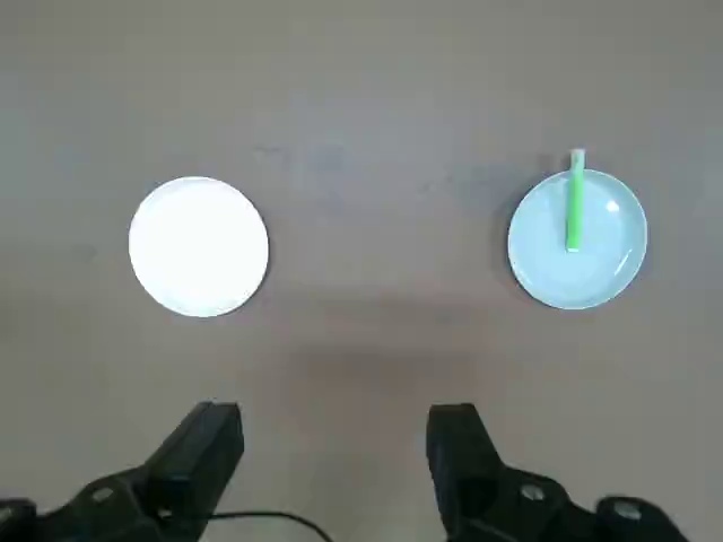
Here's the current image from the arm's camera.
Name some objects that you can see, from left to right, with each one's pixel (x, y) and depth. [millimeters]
white round plate: [198, 246], 583 mm
green marker: [577, 156], 561 mm
light blue plate: [612, 251], 586 mm

